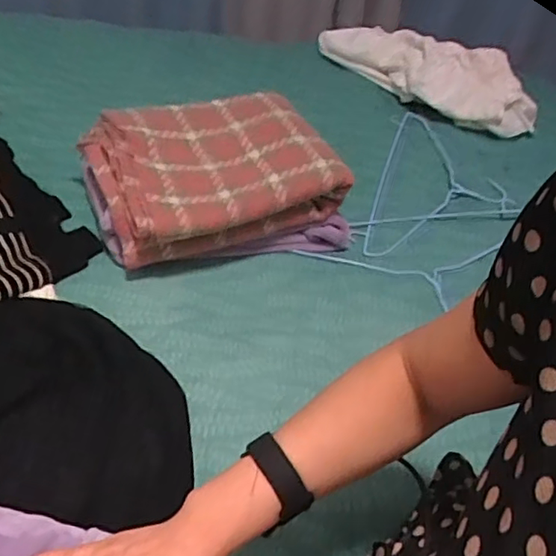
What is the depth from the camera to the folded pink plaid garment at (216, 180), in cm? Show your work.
Opposite edges: (90, 205), (338, 155)
Real size across the view ≈ 36.2 cm
Size in the image = √((338 - 90)² + (205 - 155)²) = 253 px
Focal length ≈ 580 px
Distance from the camera = focal length × real size / size in the image = 580 × 36.2 / 253 = 83.0 cm
